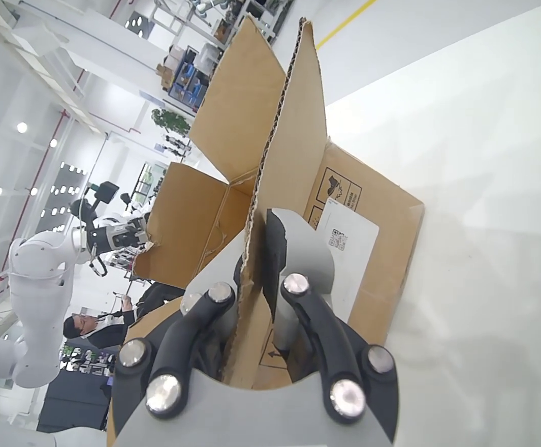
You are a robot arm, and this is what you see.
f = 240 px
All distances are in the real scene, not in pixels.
How far is the spot at x=464, y=197 from the spot at x=428, y=265?
Answer:
about 8.3 cm
How far off is the spot at x=410, y=96 from whoever took this picture?
Answer:
about 38.2 cm
quick q: the spot at x=324, y=76 under 100 cm from the cam?
Answer:
no
I'm trying to figure out if the spot at x=333, y=159 or the spot at x=32, y=91 is closer to the camera. Which?
Answer:
the spot at x=333, y=159
How far off is the spot at x=464, y=197 from whoever took this picture?
Answer:
about 26.2 cm
If I drew a straight line from the spot at x=201, y=223 to the spot at x=333, y=159, how long would it be?
Answer:
about 32.3 cm
